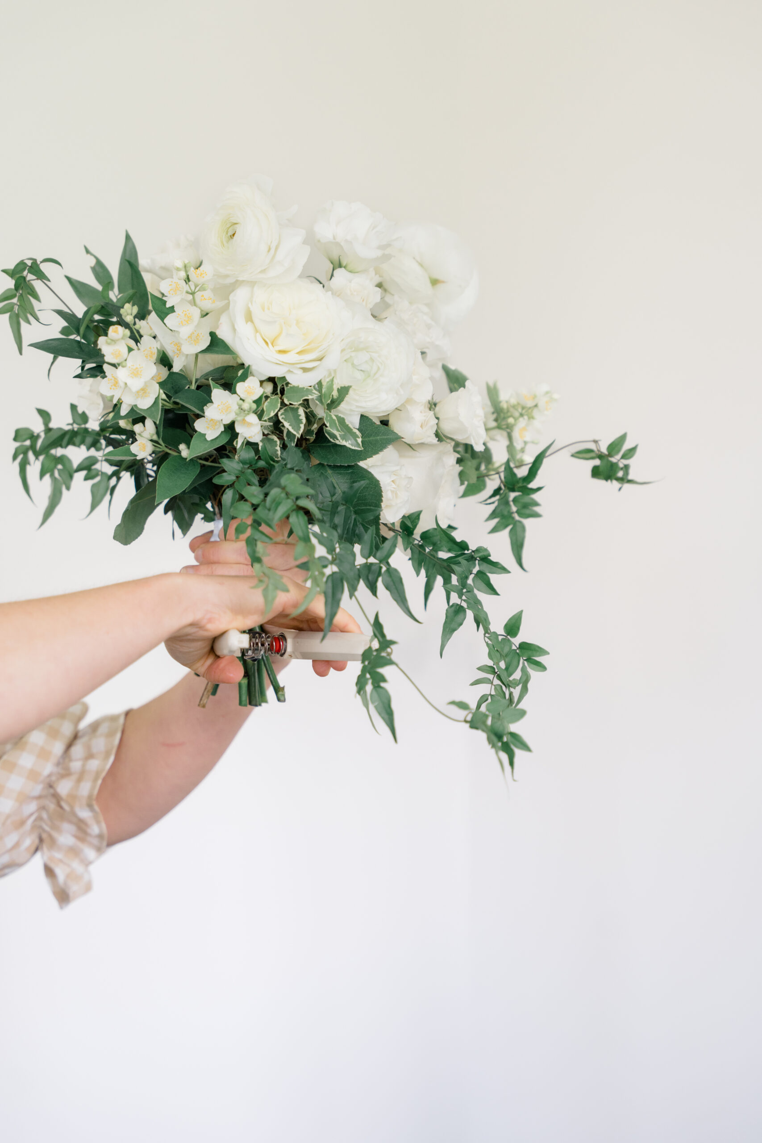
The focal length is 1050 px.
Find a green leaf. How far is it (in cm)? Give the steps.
Pixel: (354, 455)
Endpoints: (313, 455), (397, 433)
Size in pixels = √((397 − 313)² + (455 − 433)²) = 87 px
Actual size ≈ 6.3 cm
Distance from the camera = focal length × actual size ÷ size in pixels = 1050 × 6.3 ÷ 87 = 76.0 cm
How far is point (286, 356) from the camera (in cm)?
70.2
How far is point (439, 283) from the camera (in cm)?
84.9
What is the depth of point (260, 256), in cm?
71.3
